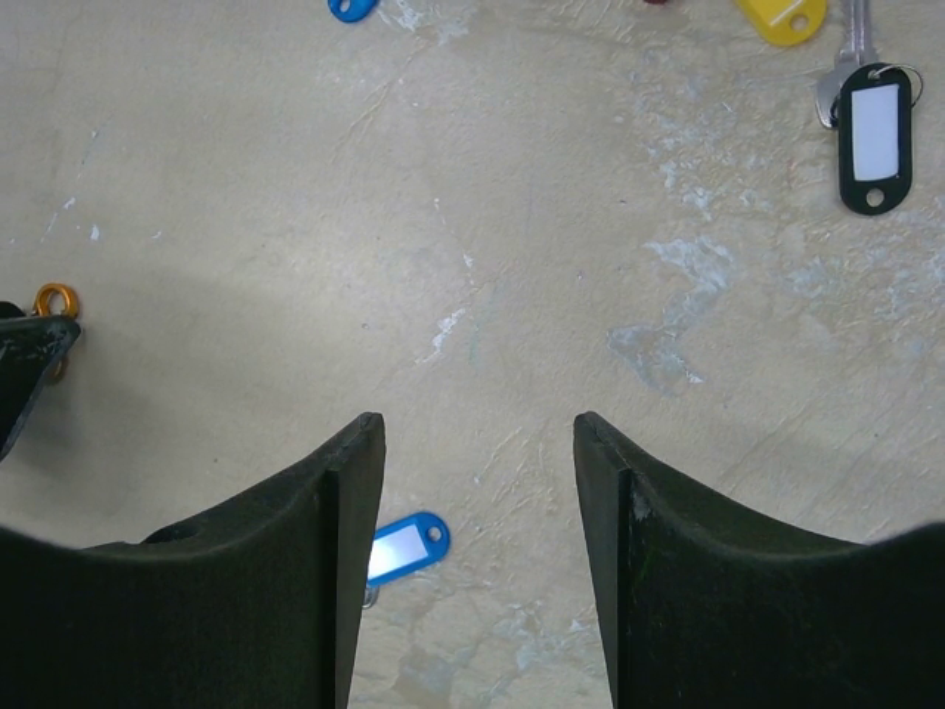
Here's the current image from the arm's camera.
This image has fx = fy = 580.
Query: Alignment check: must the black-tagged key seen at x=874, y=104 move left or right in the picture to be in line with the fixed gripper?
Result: left
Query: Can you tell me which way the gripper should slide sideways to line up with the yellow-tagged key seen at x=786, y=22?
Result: right
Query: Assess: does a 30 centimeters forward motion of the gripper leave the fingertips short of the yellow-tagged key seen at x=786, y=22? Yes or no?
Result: No
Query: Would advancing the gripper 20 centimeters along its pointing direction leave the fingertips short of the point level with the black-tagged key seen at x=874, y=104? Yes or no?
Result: No
